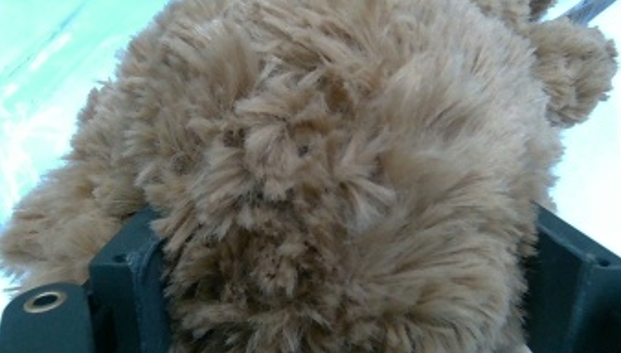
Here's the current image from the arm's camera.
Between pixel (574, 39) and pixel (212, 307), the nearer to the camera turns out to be pixel (212, 307).
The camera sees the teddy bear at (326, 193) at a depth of seven centimetres.
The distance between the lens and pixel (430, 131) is seven centimetres.
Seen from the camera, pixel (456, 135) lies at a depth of seven centimetres.
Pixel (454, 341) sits seven centimetres from the camera.
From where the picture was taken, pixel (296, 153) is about seven centimetres away.
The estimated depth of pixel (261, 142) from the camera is seven centimetres.
